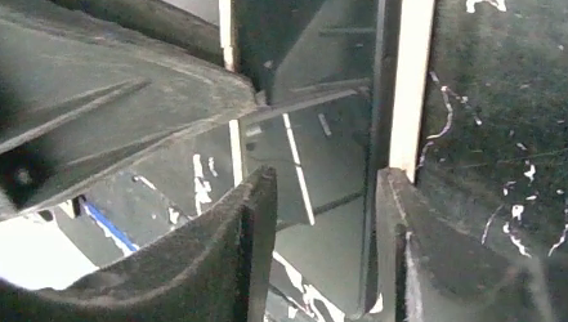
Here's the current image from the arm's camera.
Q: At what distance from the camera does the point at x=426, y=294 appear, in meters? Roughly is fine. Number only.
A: 0.08
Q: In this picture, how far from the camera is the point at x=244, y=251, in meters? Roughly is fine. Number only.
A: 0.13
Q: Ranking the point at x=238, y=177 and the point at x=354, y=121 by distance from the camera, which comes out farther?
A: point at x=238, y=177
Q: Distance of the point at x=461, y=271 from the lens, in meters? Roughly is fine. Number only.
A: 0.08
